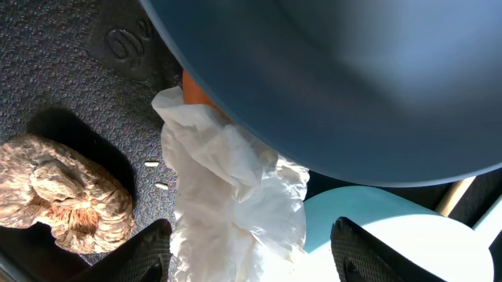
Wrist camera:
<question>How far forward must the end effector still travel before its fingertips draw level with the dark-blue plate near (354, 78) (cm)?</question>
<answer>5.3 cm</answer>
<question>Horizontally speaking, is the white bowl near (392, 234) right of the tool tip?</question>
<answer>yes</answer>
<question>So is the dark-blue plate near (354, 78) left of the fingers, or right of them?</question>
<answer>right</answer>
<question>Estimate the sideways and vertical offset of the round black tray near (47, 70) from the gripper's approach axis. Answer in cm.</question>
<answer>8.5 cm to the left, 5.2 cm up</answer>
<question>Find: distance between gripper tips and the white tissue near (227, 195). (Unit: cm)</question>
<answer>2.5 cm</answer>
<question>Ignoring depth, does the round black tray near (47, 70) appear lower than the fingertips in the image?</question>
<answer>no</answer>
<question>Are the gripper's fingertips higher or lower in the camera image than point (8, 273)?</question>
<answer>higher</answer>
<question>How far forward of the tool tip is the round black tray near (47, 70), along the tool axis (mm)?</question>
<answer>37 mm</answer>
